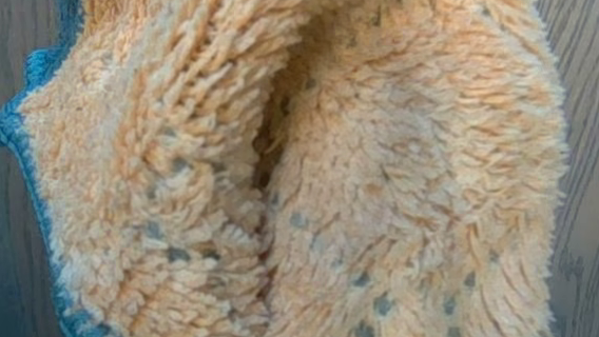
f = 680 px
For the log: distance between pixel (3, 43) and pixel (568, 39), in centimetres? Digits only.
=> 34.3
How far away from the viewer does pixel (558, 274) sit, in centimetres? Digits only.
=> 51.1
Please tell me the depth of pixel (568, 39) as seen from the camera. In centimetres, please. Digits only.
=> 43.5
Give me the range from the camera to pixel (583, 133). In centimetres, please. Digits only.
=> 46.4
how far is it pixel (583, 133) to pixel (31, 261)
In centimetres, please. Digits only.
=> 38.3
Judge whether pixel (31, 261) lies more than 59 cm away from the camera. Return a boolean.
=> False
